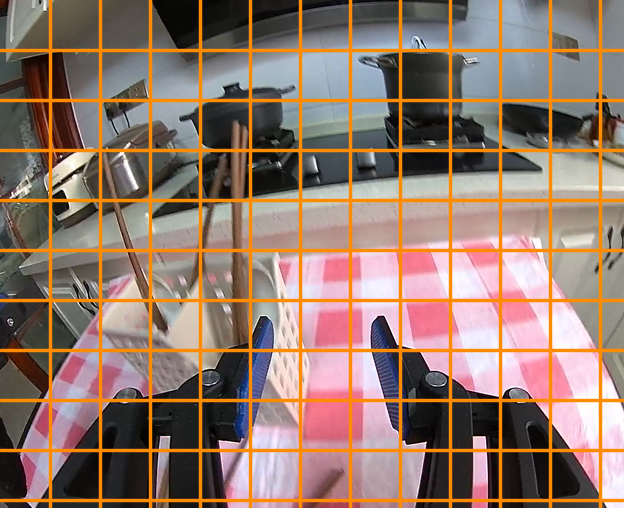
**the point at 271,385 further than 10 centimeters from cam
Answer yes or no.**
yes

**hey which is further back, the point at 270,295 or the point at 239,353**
point at 270,295

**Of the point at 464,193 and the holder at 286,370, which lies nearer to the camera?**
holder at 286,370

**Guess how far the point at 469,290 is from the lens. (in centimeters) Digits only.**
33.4

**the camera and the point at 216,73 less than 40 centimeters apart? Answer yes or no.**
no

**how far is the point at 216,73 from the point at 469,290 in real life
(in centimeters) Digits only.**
99.3

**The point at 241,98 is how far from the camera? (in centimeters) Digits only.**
54.4

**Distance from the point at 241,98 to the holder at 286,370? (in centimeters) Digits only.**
56.4

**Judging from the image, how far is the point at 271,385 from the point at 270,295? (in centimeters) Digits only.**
7.0

